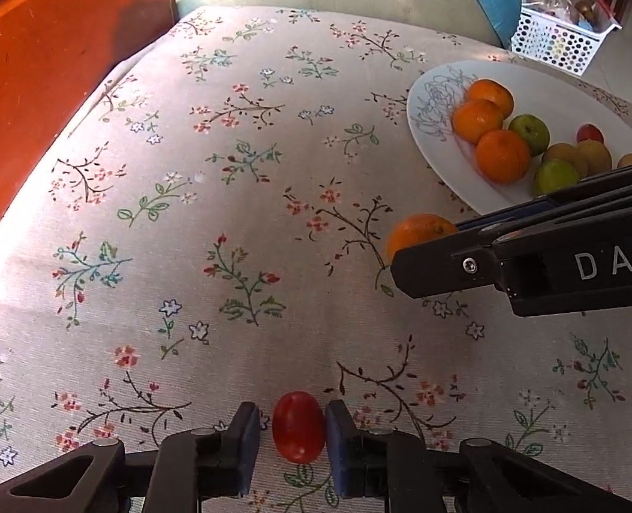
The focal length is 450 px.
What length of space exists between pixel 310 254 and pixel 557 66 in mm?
1288

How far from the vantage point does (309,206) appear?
23.7 centimetres

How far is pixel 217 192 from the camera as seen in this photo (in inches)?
9.47

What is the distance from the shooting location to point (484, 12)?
13.41 inches

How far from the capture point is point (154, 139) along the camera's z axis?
269 mm

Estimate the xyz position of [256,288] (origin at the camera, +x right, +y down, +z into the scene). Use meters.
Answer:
(-0.027, 0.015, 0.204)

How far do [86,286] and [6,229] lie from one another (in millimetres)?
81

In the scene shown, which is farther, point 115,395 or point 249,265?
point 249,265

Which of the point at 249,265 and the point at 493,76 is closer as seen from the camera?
the point at 249,265

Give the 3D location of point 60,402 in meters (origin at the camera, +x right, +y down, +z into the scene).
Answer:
(-0.110, 0.061, 0.163)

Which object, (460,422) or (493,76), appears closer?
(460,422)

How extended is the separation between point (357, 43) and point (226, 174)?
0.606 feet

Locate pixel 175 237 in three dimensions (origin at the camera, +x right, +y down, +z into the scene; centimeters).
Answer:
(-7.1, -1.1, 22.1)

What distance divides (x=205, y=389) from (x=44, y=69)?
0.782 ft

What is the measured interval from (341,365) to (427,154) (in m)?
0.131

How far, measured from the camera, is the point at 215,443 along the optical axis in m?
0.103

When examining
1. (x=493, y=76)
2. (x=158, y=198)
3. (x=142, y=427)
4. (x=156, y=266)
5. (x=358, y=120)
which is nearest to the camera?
(x=142, y=427)

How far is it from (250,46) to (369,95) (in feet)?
0.378

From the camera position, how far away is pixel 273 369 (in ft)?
0.588

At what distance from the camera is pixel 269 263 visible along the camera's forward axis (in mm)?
213

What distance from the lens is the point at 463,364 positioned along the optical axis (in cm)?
18.4

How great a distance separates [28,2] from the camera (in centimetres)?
20.4

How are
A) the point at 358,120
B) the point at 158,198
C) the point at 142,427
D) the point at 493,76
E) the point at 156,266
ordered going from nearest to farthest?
the point at 142,427 → the point at 156,266 → the point at 158,198 → the point at 358,120 → the point at 493,76
